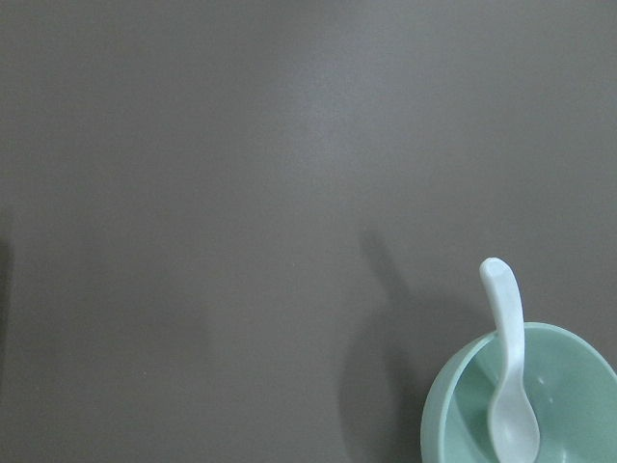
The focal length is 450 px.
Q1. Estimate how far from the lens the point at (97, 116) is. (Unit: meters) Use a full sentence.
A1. In camera coordinates, the point at (97, 116) has a depth of 0.27 meters.

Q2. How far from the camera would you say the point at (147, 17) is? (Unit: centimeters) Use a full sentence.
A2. The point at (147, 17) is at a depth of 30 centimeters.

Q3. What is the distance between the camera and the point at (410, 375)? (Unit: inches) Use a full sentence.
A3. Looking through the camera, the point at (410, 375) is about 11 inches away.

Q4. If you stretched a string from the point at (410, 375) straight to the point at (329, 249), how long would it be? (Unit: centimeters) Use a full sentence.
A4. From the point at (410, 375) to the point at (329, 249) it is 10 centimeters.

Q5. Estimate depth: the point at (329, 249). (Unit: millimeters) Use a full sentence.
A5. The estimated depth of the point at (329, 249) from the camera is 291 millimeters.

